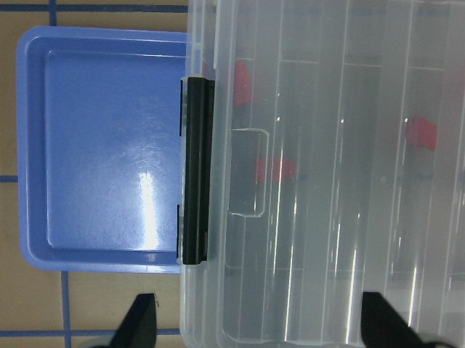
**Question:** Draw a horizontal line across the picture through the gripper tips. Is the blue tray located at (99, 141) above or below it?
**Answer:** above

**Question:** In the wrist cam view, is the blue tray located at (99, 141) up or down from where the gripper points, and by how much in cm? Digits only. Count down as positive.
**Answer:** -7.2

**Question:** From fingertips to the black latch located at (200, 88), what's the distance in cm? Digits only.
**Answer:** 20.9

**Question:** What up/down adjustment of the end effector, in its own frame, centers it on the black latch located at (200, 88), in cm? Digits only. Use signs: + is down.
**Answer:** -12.2

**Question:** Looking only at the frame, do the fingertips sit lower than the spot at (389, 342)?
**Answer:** no

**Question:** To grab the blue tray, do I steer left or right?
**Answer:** left

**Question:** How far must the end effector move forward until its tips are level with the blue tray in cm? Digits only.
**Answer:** 33.1

